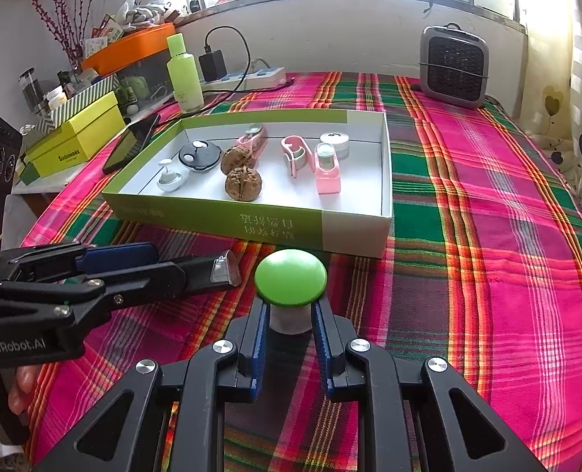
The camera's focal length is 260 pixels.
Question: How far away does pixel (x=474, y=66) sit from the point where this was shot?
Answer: approx. 25.1 centimeters

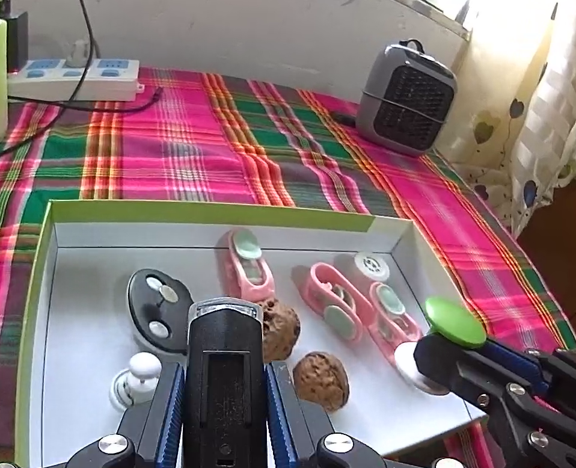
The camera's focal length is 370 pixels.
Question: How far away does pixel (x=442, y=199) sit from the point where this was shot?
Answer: approx. 41.6 centimeters

